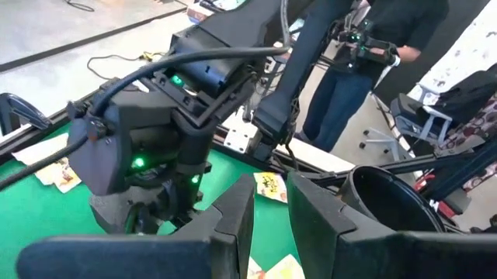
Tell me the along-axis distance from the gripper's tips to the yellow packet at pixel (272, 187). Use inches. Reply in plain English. The forward offset of the yellow packet at pixel (272, 187) from the gripper's fingertips along the tool axis is 14 in.
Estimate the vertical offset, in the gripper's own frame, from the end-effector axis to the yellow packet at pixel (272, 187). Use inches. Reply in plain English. The up/down move of the end effector in its own frame that lines it up with the yellow packet at pixel (272, 187) is 8 in down.
